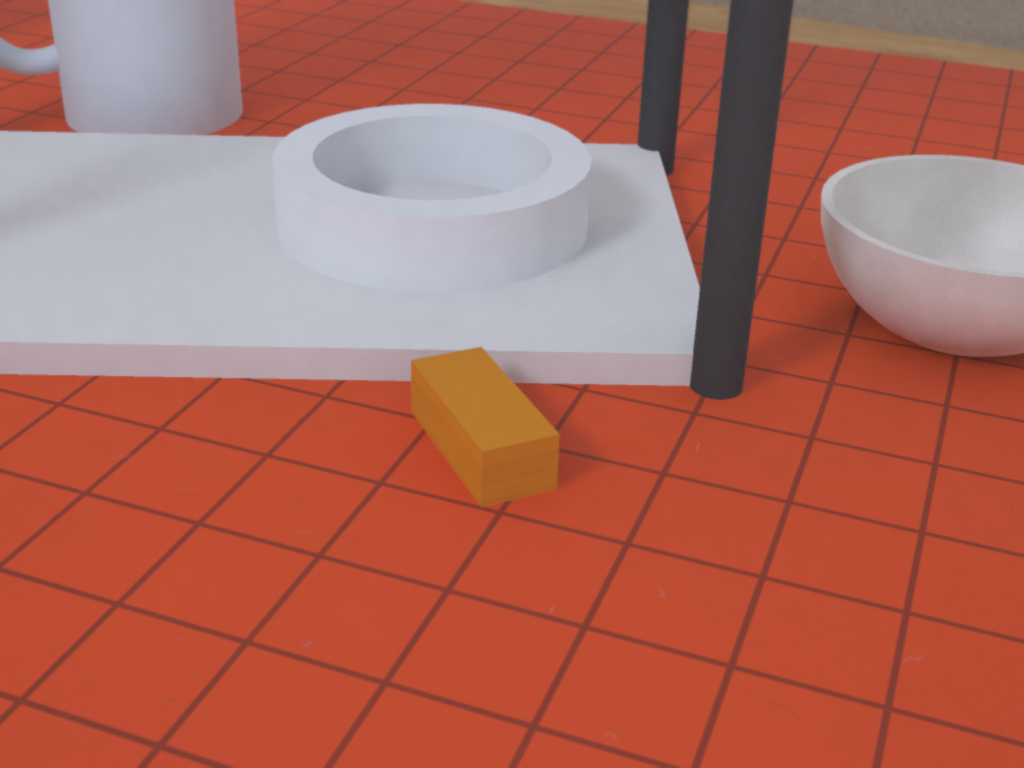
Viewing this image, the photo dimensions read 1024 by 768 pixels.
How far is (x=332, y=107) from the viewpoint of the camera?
56.6 centimetres

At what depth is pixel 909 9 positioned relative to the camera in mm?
3280

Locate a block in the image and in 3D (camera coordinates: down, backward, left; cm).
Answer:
(484, 426), at (1.0, -31.8, 0.7)

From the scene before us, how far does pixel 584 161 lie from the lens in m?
0.422

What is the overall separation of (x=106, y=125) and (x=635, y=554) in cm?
32.0

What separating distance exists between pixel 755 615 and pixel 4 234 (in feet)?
0.886

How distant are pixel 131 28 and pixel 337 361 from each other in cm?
21.0

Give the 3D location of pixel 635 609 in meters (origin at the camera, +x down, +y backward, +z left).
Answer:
(0.048, -0.285, -0.026)

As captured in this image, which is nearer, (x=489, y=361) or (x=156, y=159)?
(x=489, y=361)

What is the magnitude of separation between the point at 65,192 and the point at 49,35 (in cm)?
23.5

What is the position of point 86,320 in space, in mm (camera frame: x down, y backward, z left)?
(-18, -371, 119)

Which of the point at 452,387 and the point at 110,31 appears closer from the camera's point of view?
the point at 452,387

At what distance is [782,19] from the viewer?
0.312m

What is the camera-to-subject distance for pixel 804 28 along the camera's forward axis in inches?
130.91

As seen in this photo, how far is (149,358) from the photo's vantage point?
0.363 meters

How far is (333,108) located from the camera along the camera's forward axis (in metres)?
0.565

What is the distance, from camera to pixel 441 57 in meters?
0.634

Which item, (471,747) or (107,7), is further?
(107,7)
